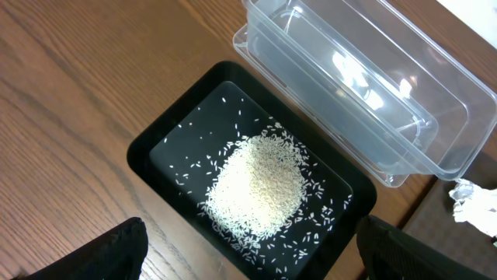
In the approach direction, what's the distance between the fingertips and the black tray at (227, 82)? 29.3 centimetres
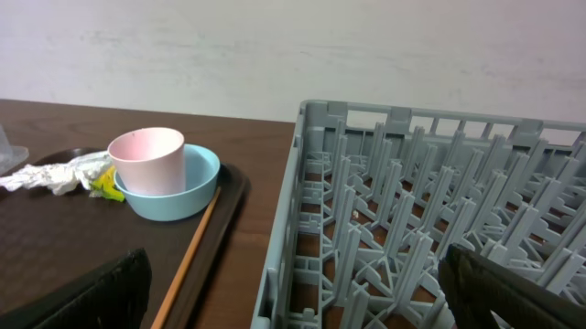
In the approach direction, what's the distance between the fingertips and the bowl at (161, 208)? 20.1 centimetres
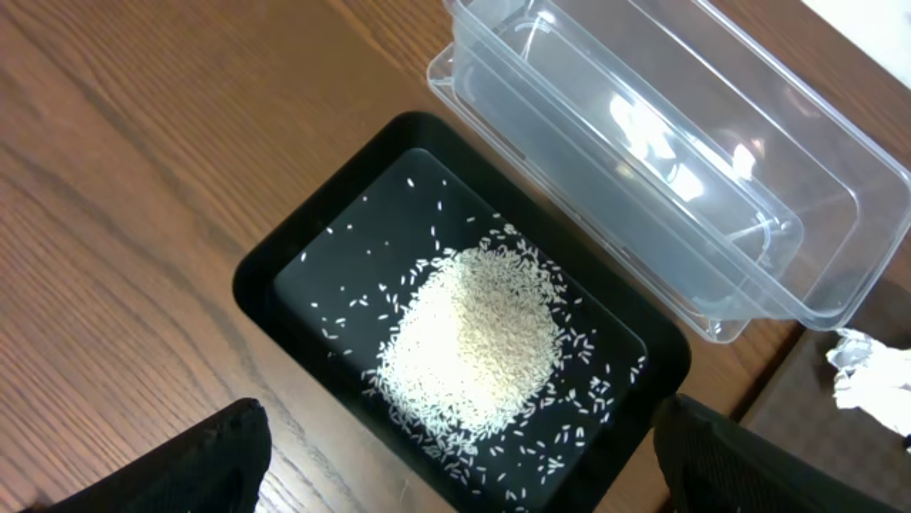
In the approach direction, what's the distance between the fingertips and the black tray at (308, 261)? 22.9 centimetres
